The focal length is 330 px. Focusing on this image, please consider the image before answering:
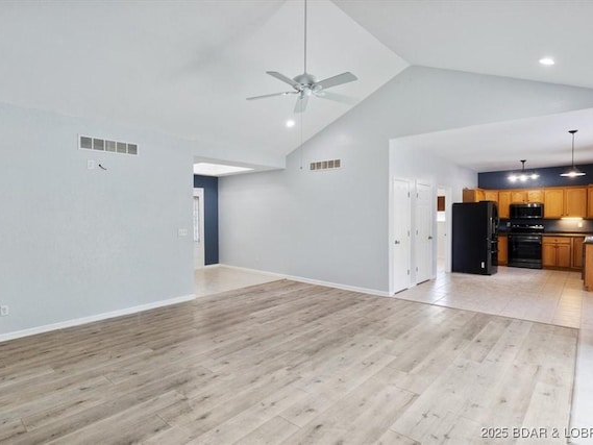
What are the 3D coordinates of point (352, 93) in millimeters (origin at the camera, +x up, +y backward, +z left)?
(2247, -5709, -981)

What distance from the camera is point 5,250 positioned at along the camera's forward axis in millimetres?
3864

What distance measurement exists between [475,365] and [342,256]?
344 centimetres

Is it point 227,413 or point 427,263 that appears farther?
point 427,263

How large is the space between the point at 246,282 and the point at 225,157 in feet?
8.77

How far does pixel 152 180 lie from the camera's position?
5165mm

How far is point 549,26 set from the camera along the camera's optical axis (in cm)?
261

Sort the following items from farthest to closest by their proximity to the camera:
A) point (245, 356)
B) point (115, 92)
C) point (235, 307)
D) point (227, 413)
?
point (235, 307) > point (115, 92) > point (245, 356) > point (227, 413)

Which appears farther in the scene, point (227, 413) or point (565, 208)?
point (565, 208)

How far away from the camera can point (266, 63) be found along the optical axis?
4.46 m

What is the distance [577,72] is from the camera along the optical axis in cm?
341

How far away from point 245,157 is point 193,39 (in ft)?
9.76

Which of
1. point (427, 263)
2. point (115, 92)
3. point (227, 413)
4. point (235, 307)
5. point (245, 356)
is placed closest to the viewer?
point (227, 413)

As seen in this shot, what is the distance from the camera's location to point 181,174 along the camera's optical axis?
5517 millimetres

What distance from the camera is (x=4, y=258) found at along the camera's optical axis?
3853mm

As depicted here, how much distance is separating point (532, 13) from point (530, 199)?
7753mm

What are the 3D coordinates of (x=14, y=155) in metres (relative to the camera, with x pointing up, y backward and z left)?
(0.79, -3.91, 3.37)

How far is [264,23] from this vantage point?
3858 mm

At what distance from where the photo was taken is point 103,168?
463cm

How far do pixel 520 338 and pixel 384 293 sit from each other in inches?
89.3

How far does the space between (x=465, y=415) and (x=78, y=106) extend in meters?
5.31

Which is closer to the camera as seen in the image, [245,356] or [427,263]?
[245,356]

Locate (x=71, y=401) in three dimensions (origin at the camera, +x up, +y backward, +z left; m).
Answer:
(-1.42, -2.59, 1.78)
